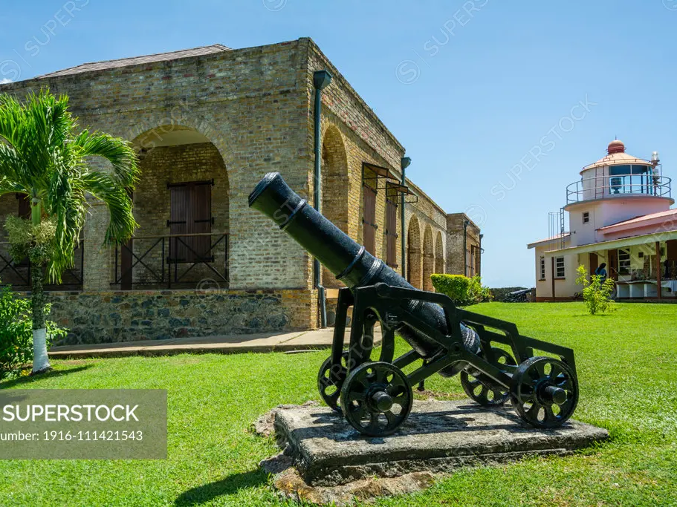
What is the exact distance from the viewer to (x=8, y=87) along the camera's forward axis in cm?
1185

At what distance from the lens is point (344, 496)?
9.90 ft

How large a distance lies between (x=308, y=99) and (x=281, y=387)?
19.6 feet

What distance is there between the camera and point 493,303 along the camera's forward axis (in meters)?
20.3

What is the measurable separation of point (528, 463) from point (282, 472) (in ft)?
4.73

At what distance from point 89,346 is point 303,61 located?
6203mm

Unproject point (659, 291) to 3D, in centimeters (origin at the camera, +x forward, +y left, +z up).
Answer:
(1881, -1040, -123)

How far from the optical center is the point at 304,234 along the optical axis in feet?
12.0

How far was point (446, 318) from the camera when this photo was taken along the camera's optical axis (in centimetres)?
378

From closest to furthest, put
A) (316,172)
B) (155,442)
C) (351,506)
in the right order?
(351,506)
(155,442)
(316,172)

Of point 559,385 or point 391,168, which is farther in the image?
point 391,168

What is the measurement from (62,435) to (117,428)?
0.44 metres

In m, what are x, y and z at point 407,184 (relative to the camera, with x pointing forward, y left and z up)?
(19.08, -2.28, 2.29)

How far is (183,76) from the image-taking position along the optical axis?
10794 millimetres

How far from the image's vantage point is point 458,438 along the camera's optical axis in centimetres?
345

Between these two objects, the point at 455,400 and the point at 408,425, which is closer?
the point at 408,425

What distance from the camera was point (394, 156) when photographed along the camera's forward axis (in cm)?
1698

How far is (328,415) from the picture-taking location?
3949mm

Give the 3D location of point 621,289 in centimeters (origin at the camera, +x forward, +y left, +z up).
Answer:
(2204, -1075, -135)

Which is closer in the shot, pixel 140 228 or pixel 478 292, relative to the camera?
pixel 140 228

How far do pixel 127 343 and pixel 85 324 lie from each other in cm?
120

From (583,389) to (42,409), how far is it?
5.16m

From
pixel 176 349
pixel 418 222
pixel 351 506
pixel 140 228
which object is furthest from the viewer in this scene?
pixel 418 222
